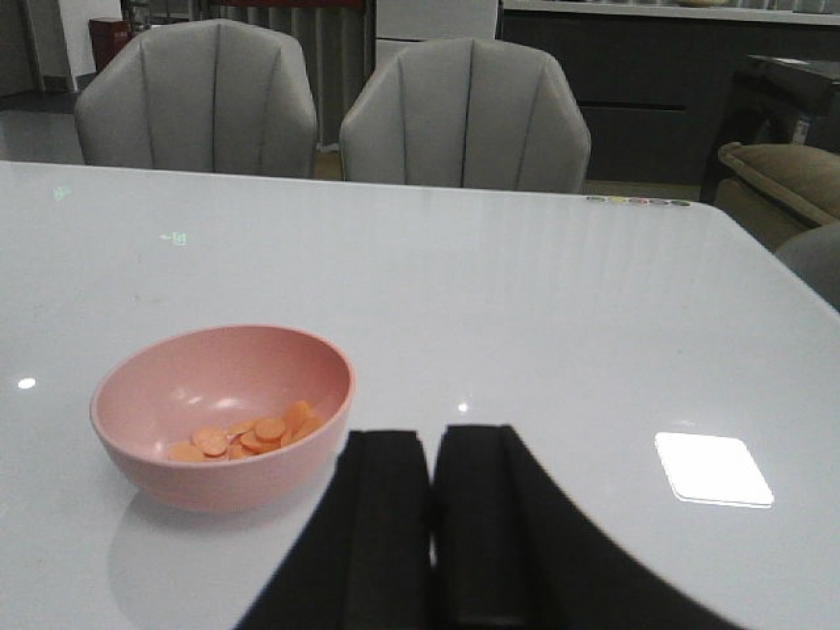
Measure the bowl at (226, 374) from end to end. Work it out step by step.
Real size ≈ 12.3 cm
Edge pixels: (91, 418), (345, 418)
Size in pixels = 345 - 91 = 254 px
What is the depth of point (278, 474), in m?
0.311
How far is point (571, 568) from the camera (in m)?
0.077
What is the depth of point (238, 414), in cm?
40.4
